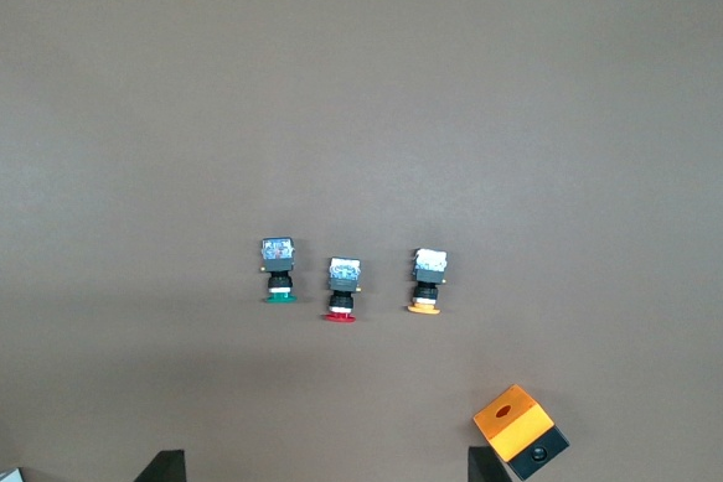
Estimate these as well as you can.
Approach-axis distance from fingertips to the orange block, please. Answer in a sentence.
Moving straight along its axis, the tool tip reaches the level of the orange block after 36.7 cm.

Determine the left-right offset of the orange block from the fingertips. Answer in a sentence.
Centering the tool tip on the orange block calls for a sideways translation of 19.2 cm right.

